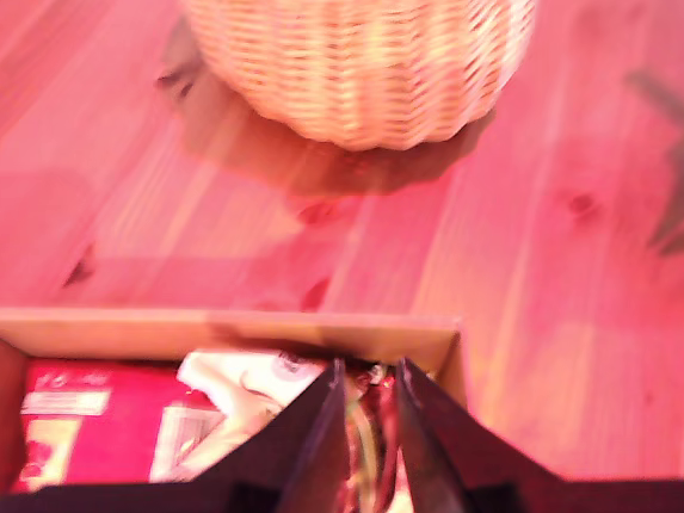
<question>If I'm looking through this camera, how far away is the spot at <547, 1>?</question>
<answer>I'd say 39.5 cm.</answer>
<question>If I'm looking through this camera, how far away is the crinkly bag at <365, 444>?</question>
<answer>I'd say 21.8 cm.</answer>
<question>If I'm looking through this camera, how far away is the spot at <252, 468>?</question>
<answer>I'd say 8.3 cm.</answer>
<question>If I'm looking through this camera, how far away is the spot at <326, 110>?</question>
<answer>I'd say 28.4 cm.</answer>
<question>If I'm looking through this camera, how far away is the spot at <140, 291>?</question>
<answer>I'd say 29.5 cm.</answer>
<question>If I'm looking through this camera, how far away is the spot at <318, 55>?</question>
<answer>I'd say 25.6 cm.</answer>
